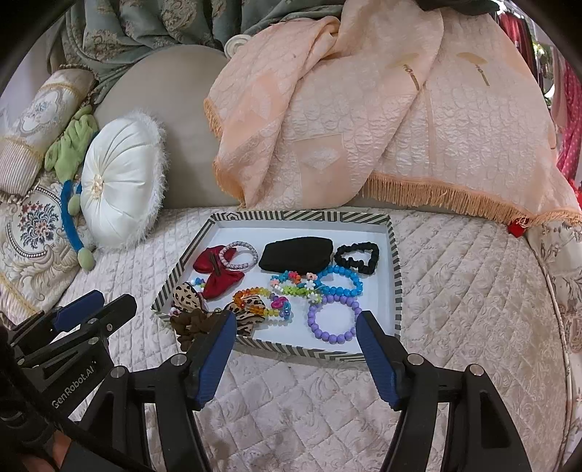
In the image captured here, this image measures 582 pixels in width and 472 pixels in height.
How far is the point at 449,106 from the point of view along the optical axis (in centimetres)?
24.2

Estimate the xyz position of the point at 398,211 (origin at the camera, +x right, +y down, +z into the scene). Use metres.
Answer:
(0.206, -0.090, 0.396)

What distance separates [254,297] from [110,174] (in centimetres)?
49.2

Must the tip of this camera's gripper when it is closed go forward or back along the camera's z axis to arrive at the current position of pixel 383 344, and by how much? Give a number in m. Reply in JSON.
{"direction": "back", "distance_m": 0.050}

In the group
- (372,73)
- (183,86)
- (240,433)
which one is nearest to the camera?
(240,433)

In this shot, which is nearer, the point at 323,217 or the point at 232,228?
the point at 323,217

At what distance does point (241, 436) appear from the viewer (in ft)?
0.585

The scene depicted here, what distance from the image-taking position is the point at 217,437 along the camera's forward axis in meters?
0.177

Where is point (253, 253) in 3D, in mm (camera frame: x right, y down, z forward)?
(-64, -7, 363)

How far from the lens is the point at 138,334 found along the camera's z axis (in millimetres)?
292

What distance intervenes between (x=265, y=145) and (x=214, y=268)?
237mm

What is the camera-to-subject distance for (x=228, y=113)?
384 millimetres

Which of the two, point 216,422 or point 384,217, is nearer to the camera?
point 216,422

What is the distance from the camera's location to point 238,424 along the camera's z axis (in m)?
0.189

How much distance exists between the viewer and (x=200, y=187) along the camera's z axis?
0.541 metres

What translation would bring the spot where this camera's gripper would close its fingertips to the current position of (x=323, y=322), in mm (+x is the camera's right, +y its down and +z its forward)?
(36, 44, 137)

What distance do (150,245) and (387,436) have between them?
1.898ft

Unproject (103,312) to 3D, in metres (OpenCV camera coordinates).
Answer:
(-0.125, 0.036, 0.105)

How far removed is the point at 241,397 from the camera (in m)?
0.213

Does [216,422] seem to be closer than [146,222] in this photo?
Yes

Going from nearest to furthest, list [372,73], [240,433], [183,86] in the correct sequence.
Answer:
[240,433]
[372,73]
[183,86]

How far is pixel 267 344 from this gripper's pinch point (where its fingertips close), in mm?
117

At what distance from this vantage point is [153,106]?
0.410 meters

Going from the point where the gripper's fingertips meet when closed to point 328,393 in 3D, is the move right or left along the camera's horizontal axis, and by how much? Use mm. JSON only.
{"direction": "right", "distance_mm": 37}

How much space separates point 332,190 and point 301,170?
71 mm

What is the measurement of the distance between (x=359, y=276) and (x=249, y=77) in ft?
1.355

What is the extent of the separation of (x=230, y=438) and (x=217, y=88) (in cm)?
60.0
